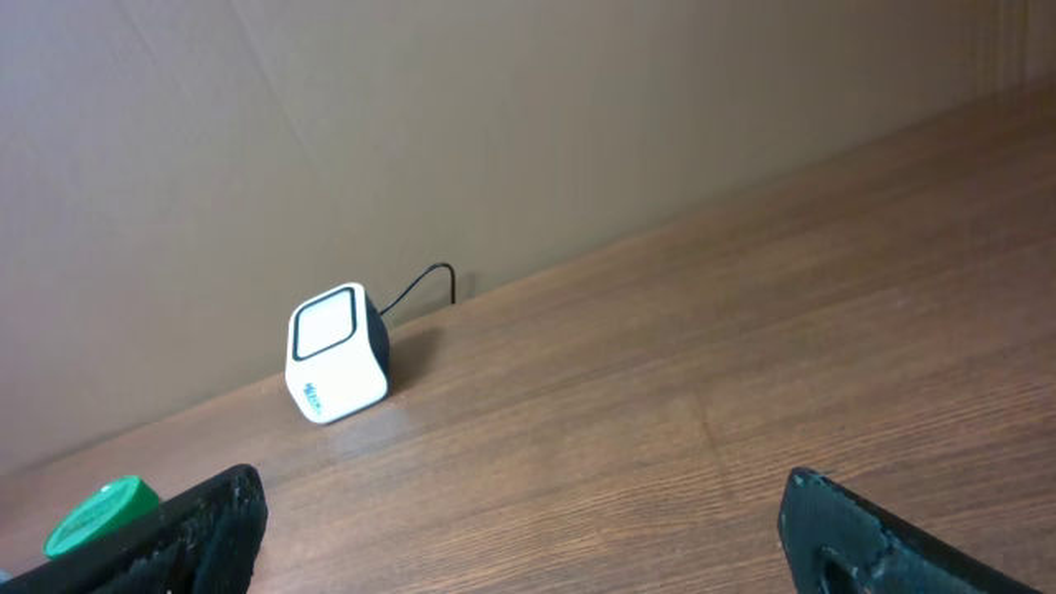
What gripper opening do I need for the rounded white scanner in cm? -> 10.2 cm
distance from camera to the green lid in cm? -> 37.5 cm
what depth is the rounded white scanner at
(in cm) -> 52.0 cm
